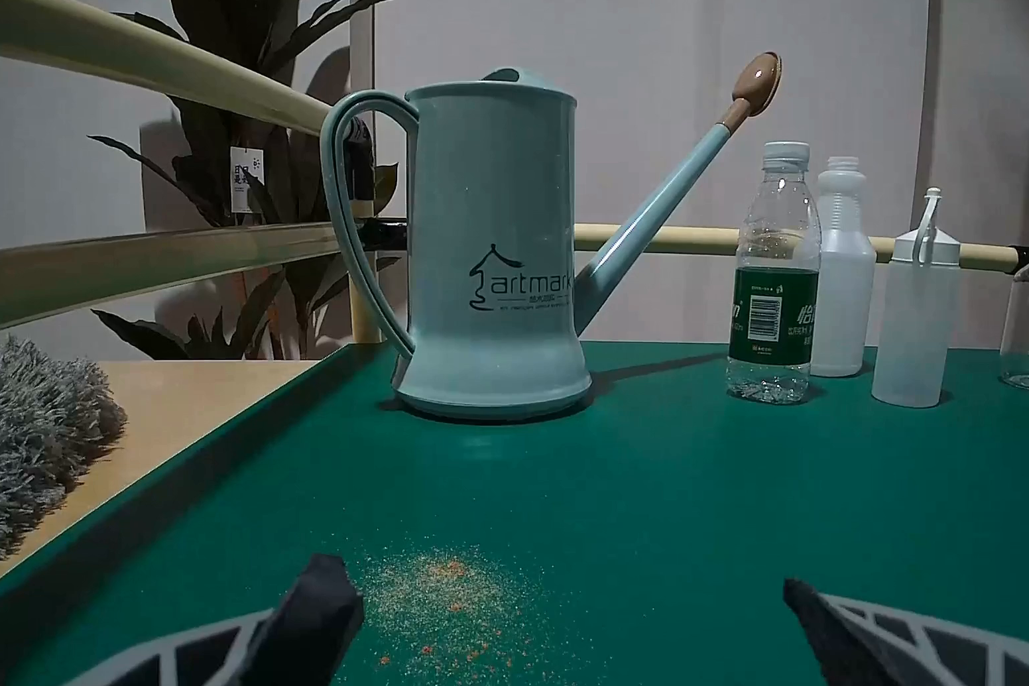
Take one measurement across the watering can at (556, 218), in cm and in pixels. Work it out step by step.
True size ~ 19.9 cm
Edges: (549, 85), (568, 407)
Apparent size = sqrt((568 - 549)**2 + (407 - 85)**2) = 323 px
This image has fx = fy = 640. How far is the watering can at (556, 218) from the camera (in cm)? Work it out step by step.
Distance from the camera = focal length * true size / apparent size = 640 * 19.9 / 323 = 39.4 cm
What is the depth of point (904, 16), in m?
1.349
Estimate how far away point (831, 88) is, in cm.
139.1
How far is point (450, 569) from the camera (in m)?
0.244
